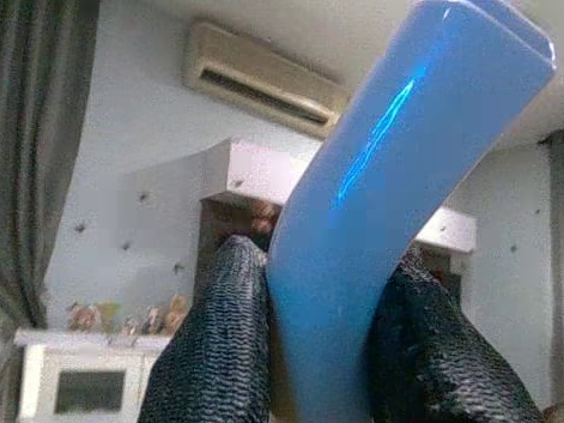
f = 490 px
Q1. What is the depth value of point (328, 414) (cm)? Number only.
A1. 8.0

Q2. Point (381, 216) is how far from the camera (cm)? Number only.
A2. 7.5

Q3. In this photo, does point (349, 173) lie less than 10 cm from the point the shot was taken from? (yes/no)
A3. Yes

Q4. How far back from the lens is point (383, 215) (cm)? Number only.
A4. 7.6

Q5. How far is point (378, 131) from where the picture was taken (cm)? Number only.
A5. 7.5

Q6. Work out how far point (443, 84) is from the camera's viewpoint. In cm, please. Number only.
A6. 7.2

